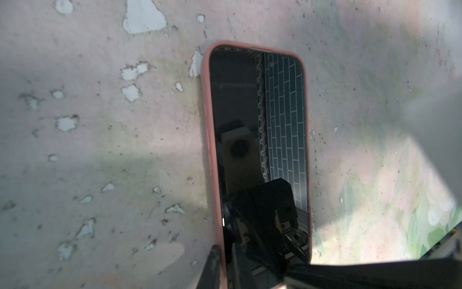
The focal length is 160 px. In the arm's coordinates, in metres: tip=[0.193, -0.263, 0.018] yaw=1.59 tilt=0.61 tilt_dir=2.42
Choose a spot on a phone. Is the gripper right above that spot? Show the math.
Phone: at (237, 112)
Where the gripper would land: (218, 245)
Offset right in the image ≈ 0.014 m
Offset up in the image ≈ 0.078 m
Image right, in the arm's axes = (cos(yaw), sin(yaw)) = (cos(1.59), sin(1.59)) = (-0.019, 1.000)
Image up, in the arm's axes = (-sin(yaw), cos(yaw)) = (-1.000, -0.019)
Move = offset right × image right + offset up × image up = 0.014 × (-0.019, 1.000) + 0.078 × (-1.000, -0.019) = (-0.078, 0.013) m
New position = tip + move = (0.193, -0.263) + (-0.078, 0.013) = (0.115, -0.250) m
Distance to move = √((-0.078)² + 0.013²) = 0.079 m
Lined up (within 0.02 m)? 0.079 ≥ 0.02, so no
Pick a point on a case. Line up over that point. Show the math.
Case: at (207, 130)
Where the gripper would land: (218, 245)
Offset right in the image ≈ -0.007 m
Offset up in the image ≈ 0.066 m
Image right, in the arm's axes = (cos(yaw), sin(yaw)) = (cos(1.59), sin(1.59)) = (-0.019, 1.000)
Image up, in the arm's axes = (-sin(yaw), cos(yaw)) = (-1.000, -0.019)
Move = offset right × image right + offset up × image up = -0.007 × (-0.019, 1.000) + 0.066 × (-1.000, -0.019) = (-0.066, -0.008) m
New position = tip + move = (0.193, -0.263) + (-0.066, -0.008) = (0.127, -0.271) m
Distance to move = √((-0.066)² + (-0.008)²) = 0.066 m
Lined up already (within 0.02 m)? 0.066 ≥ 0.02, so no
